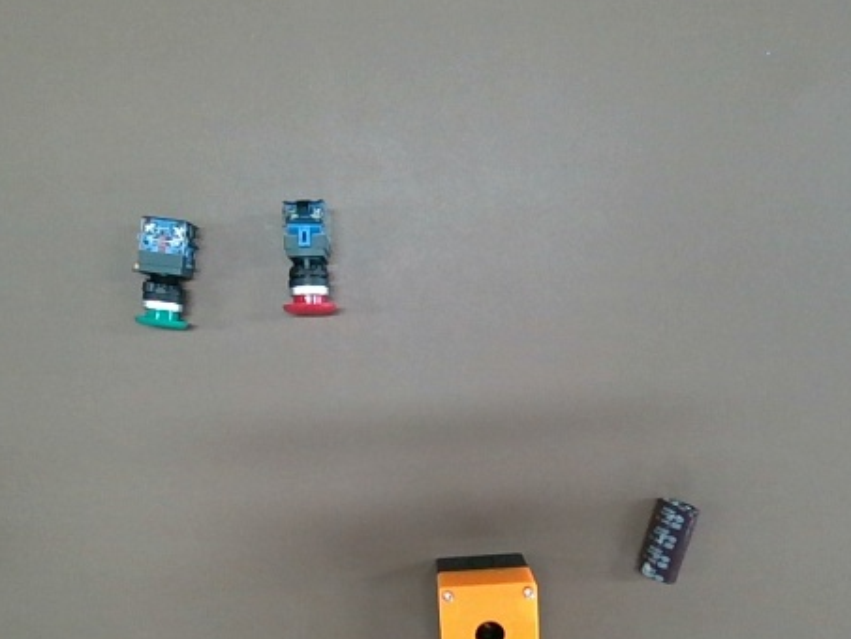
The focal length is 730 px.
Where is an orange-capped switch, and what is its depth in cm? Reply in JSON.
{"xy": [487, 592], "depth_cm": 53.0}
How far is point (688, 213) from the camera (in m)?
0.543
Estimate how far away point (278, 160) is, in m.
0.539
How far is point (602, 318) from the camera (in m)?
0.557
